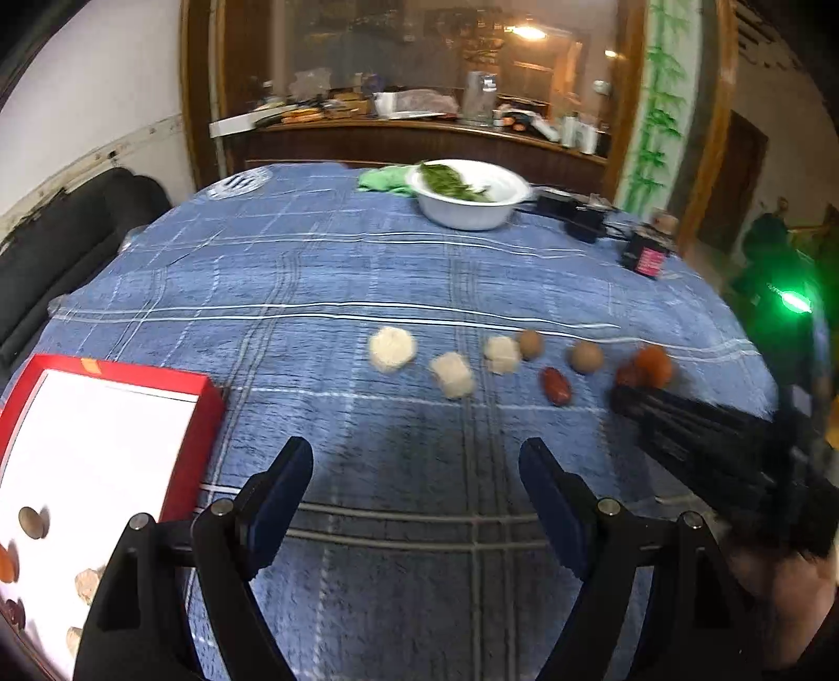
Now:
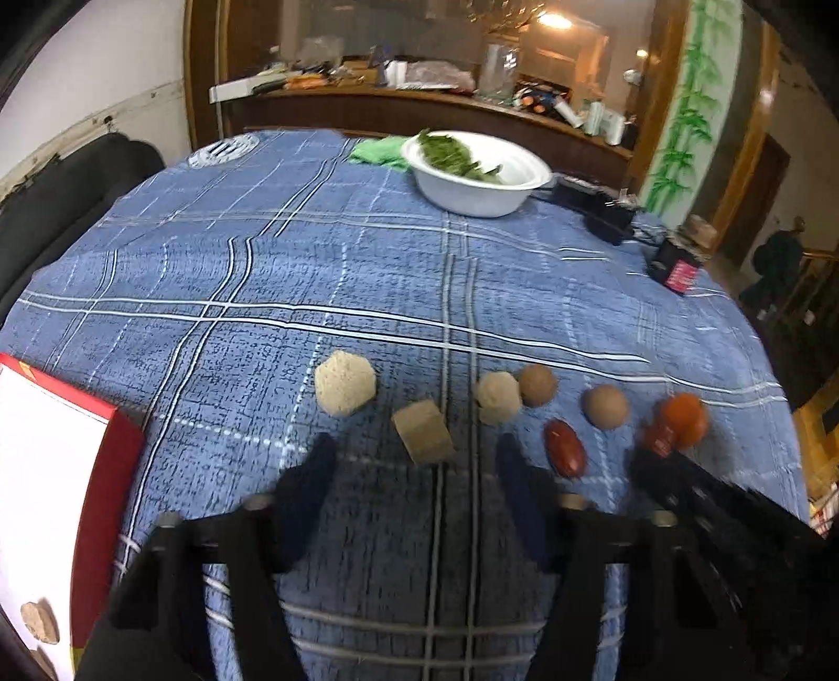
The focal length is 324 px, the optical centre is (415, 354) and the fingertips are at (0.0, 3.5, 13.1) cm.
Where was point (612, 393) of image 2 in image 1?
[590, 350]
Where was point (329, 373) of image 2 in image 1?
[379, 345]
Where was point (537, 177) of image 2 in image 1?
[519, 193]
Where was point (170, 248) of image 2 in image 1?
[220, 264]
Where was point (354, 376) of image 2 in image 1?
[398, 346]
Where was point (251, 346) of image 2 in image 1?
[311, 332]
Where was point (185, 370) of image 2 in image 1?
[255, 353]
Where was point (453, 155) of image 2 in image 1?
[448, 181]
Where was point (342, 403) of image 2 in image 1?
[391, 364]
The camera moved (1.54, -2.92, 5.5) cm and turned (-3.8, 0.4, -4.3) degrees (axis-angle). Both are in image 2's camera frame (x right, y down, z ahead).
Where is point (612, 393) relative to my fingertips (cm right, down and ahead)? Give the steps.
Same point in image 1: (590, 350)
Lens distortion: too large to triangulate
Depth by eye ≈ 13.7 cm
Right of the camera ≈ 9.6 cm
Down from the camera ≈ 1.9 cm
Offset = (right, down, depth) − fingertips = (9.6, 1.9, 13.7) − (0.0, 3.5, 13.1) = (9.6, -1.6, 0.6) cm
Between the fingers? no
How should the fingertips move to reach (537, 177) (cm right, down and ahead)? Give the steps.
Same point in image 1: (519, 193)
Lens distortion: too large to triangulate
Depth by eye ≈ 25.1 cm
Right of the camera ≈ 11.2 cm
Down from the camera ≈ -16.3 cm
Offset = (right, down, depth) − fingertips = (11.2, -16.3, 25.1) − (0.0, 3.5, 13.1) = (11.2, -19.8, 12.0) cm
Between the fingers? no
